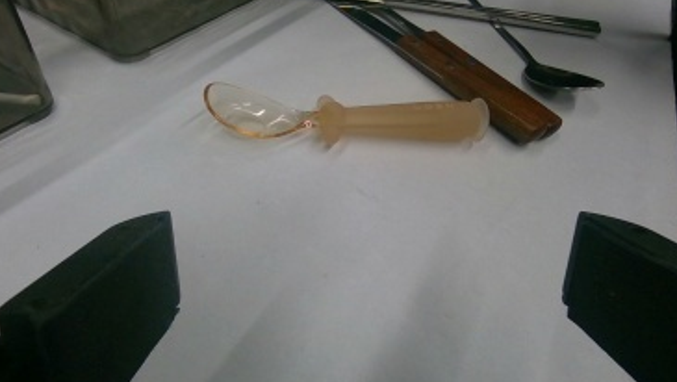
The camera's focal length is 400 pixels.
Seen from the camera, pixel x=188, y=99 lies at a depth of 18.6 centimeters.
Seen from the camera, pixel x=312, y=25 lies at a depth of 24.9 centimeters.
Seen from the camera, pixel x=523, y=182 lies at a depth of 18.7 centimeters.
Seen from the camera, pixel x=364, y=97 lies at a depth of 20.9 centimeters.
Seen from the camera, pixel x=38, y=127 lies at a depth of 16.1 centimeters.
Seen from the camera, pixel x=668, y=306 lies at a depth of 6.1 centimeters.
